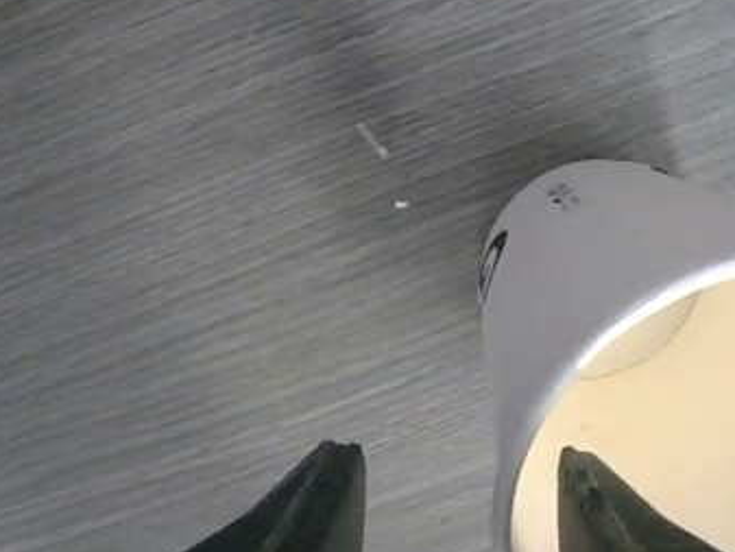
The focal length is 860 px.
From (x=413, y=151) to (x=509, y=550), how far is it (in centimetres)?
11.8

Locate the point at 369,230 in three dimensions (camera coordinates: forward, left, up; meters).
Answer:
(0.227, -0.001, 0.012)

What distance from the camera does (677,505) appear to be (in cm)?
18.4

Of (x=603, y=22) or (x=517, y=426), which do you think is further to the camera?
(x=603, y=22)

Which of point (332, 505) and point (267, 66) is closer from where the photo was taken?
point (332, 505)

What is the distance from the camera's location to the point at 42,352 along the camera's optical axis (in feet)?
0.777

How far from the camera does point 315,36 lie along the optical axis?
210mm

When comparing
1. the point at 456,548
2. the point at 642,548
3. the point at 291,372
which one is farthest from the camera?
the point at 456,548

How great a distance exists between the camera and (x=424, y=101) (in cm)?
21.5

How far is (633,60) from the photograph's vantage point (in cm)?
21.2

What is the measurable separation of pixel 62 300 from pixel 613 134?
0.487ft

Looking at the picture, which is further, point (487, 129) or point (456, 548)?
point (456, 548)

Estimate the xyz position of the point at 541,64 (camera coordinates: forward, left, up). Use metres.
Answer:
(0.212, -0.043, 0.052)

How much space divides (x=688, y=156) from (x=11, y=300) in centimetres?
17.9

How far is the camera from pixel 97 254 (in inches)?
8.96

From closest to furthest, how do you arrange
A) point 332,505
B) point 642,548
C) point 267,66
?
point 642,548, point 332,505, point 267,66

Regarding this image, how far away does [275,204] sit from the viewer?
0.224 m

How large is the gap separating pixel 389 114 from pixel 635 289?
0.109 metres

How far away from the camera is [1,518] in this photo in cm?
25.5

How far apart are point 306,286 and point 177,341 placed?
3.8 centimetres

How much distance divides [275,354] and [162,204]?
0.162 feet

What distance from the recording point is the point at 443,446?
25.0 centimetres

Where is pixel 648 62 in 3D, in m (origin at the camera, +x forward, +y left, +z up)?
(0.212, -0.070, 0.054)
